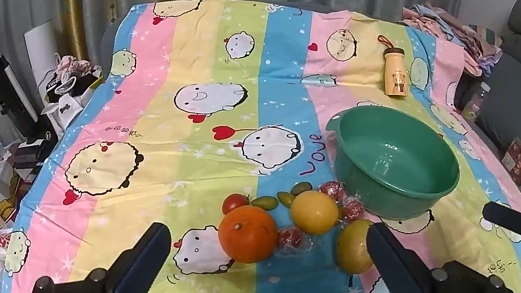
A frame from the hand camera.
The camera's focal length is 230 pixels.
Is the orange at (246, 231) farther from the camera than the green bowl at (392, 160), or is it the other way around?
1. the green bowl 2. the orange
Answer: 1. the green bowl
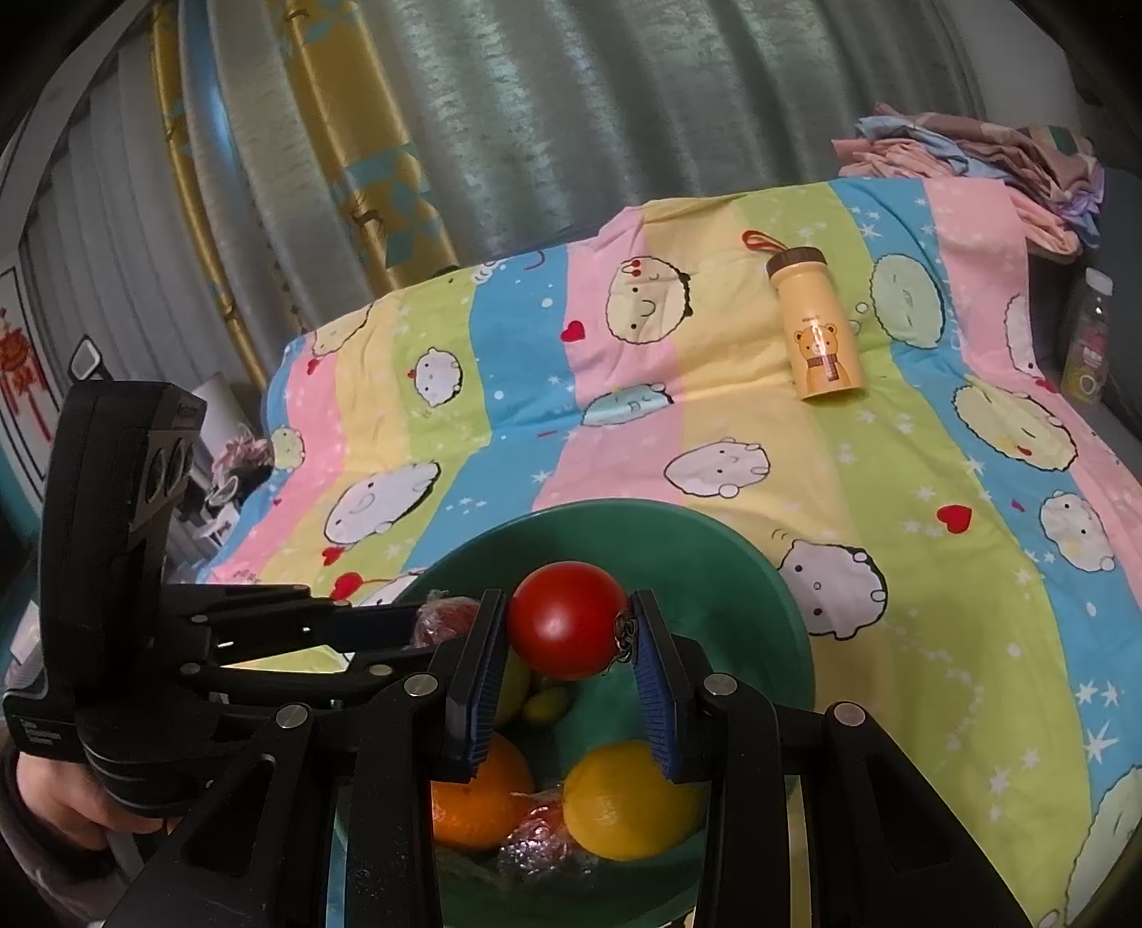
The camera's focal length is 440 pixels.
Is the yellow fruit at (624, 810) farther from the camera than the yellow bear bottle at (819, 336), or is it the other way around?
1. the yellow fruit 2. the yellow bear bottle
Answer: 2. the yellow bear bottle
